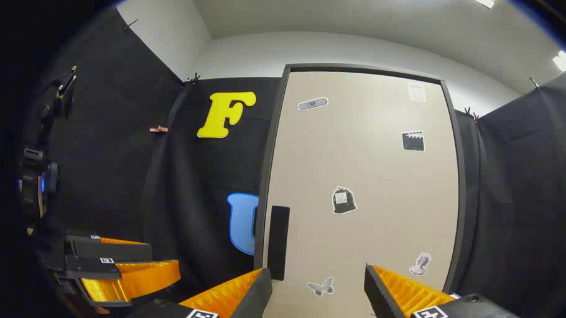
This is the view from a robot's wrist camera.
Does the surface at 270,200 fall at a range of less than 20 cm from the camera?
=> no
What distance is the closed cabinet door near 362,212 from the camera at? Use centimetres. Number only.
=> 29.1
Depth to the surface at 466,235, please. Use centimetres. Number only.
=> 62.4
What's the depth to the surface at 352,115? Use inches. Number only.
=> 13.8
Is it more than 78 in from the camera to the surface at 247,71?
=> no
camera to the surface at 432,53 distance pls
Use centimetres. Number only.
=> 114.4
